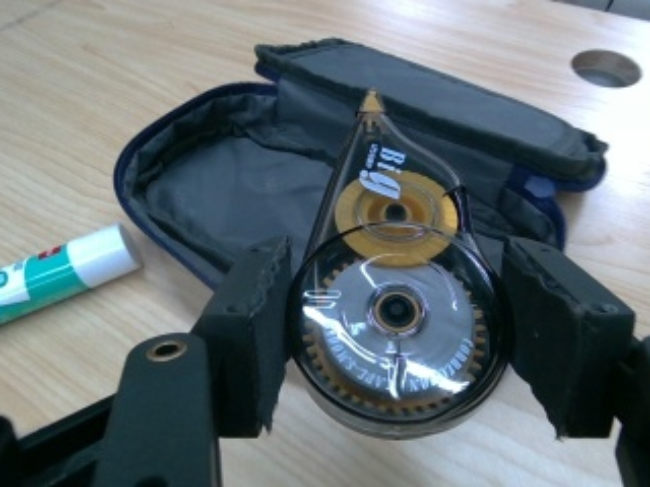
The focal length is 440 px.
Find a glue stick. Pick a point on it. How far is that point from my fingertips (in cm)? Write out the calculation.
Where the fingertips would meet: pixel (395, 277), depth ≈ 11.2 cm
Glue stick: pixel (72, 268), depth ≈ 21.0 cm
Ahead = object depth - fingertip depth = 21.0 - 11.2 = 9.8 cm
Right of the fingertips ≈ -14.7 cm
Down from the fingertips ≈ 0.3 cm
Total distance = √(ahead² + right² + down²) = √(9.8² + (-14.7)² + 0.3²) = 17.7 cm
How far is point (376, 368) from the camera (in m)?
0.086
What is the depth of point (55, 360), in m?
0.205
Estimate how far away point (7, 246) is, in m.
0.246
